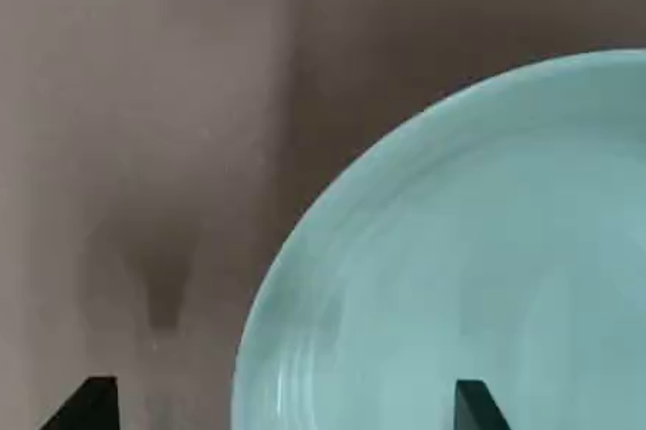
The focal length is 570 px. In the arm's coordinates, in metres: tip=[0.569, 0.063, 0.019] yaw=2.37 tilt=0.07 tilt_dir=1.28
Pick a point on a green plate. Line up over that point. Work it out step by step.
Green plate: at (555, 312)
Spot straight below the gripper: (291, 373)
Gap right in the image ≈ 0.078 m
Gap up in the image ≈ 0.014 m
Image right, in the arm's axes = (cos(yaw), sin(yaw)) = (cos(2.37), sin(2.37)) = (-0.717, 0.697)
Image up, in the arm's axes = (-sin(yaw), cos(yaw)) = (-0.697, -0.717)
Move = gap right × image right + gap up × image up = 0.078 × (-0.717, 0.697) + 0.014 × (-0.697, -0.717) = (-0.066, 0.044) m
Target = tip + move = (0.569, 0.063) + (-0.066, 0.044) = (0.503, 0.107) m
Distance to move = √((-0.066)² + 0.044²) = 0.079 m
Lined up before the move (within 0.02 m)? 0.079 ≥ 0.02, so no
